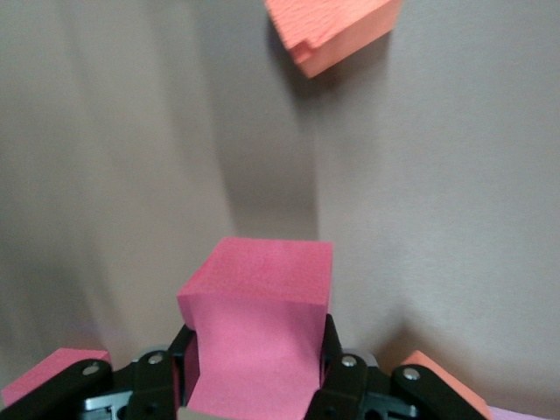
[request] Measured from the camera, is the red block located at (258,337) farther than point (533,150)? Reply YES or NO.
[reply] NO
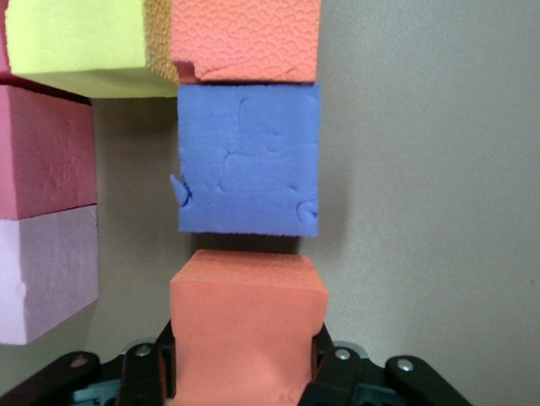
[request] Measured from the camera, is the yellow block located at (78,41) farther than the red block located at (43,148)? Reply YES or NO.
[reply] NO
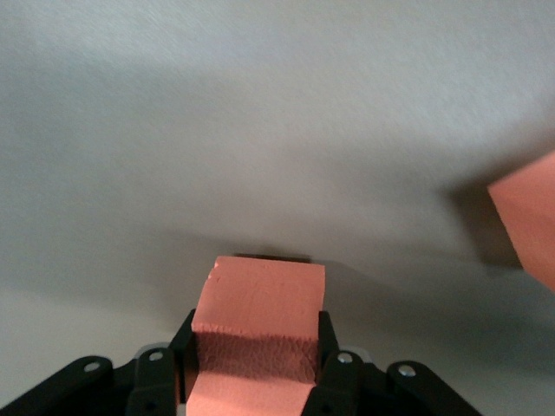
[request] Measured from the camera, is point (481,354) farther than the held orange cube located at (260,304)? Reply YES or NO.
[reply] YES
